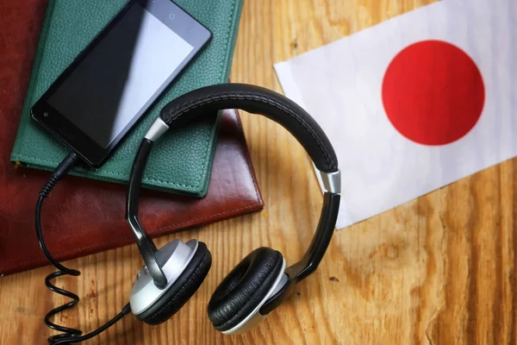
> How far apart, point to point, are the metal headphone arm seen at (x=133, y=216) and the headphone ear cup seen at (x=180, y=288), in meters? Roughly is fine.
0.07 meters
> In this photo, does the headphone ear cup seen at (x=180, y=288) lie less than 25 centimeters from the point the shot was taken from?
nope
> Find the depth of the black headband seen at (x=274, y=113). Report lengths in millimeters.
568 millimeters
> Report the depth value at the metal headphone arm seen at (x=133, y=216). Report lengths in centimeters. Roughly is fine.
56 centimeters
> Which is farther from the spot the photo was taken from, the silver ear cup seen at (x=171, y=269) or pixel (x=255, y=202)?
pixel (x=255, y=202)
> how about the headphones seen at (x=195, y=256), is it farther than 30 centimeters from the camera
yep
